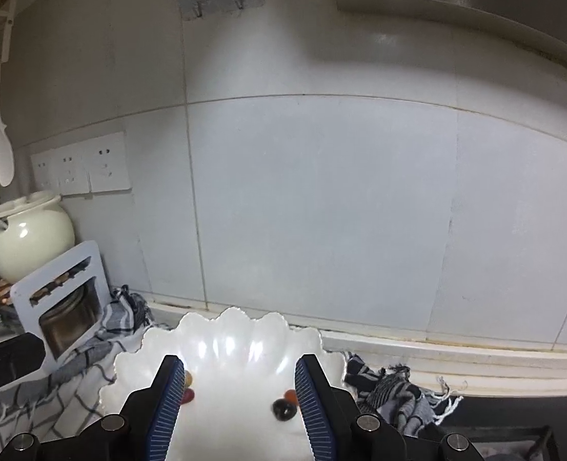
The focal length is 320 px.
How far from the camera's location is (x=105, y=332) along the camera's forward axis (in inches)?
16.89

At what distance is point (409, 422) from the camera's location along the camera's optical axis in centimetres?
27.5

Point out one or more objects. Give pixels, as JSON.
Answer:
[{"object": "small orange-red fruit", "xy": [290, 395]}]

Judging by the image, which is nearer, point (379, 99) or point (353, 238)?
point (379, 99)

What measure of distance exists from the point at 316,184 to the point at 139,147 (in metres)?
0.251

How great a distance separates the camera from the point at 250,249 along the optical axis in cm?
42.5

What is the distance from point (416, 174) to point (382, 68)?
0.414 ft

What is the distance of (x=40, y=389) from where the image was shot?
0.990ft

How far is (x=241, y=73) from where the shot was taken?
348mm

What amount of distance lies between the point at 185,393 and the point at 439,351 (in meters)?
0.352

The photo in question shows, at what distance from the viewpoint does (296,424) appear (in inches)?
12.33

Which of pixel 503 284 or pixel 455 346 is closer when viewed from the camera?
pixel 503 284

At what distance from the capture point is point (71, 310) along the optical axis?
40.6 centimetres

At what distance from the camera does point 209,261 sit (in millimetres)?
447

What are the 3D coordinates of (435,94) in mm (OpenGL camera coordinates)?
(175, 159, -307)

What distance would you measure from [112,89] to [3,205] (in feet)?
0.850

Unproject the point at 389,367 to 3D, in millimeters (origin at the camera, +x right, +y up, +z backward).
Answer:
(160, -191, -411)

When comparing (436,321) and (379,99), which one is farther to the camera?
(436,321)
